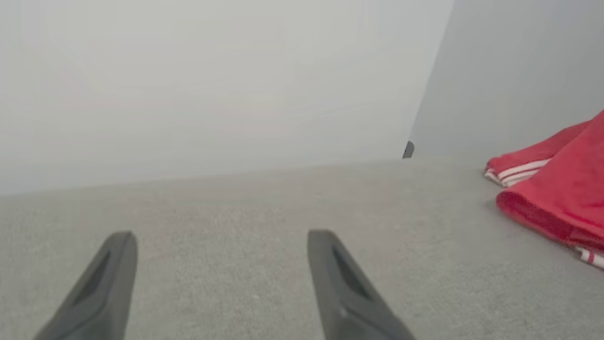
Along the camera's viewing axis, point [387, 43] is 27 in out.
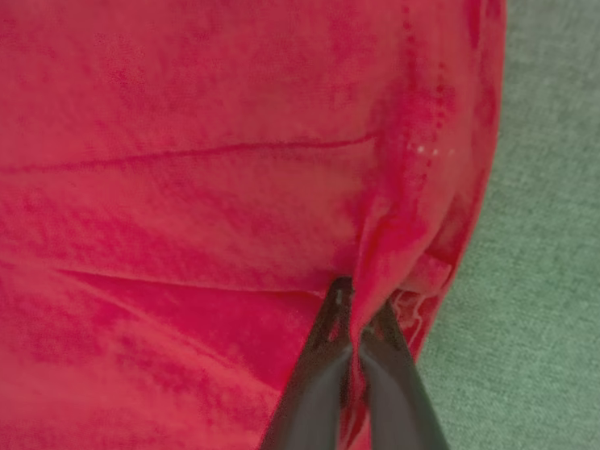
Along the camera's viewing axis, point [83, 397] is 5 in out.
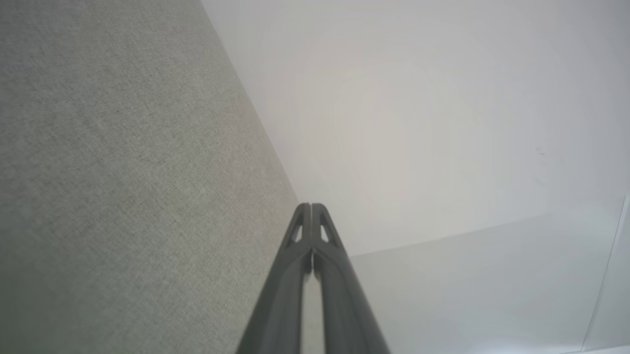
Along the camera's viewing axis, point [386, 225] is 31 in out.
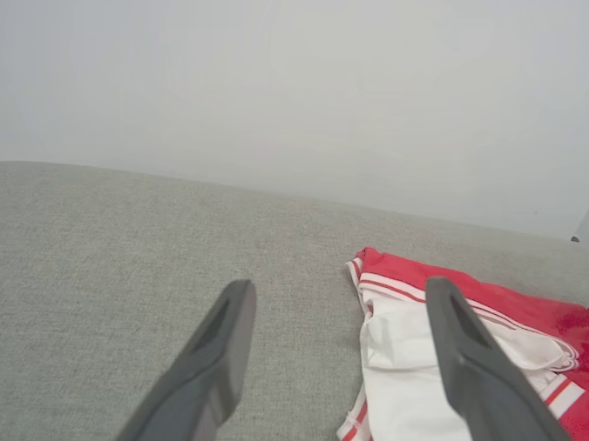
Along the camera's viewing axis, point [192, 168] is 29 in out.
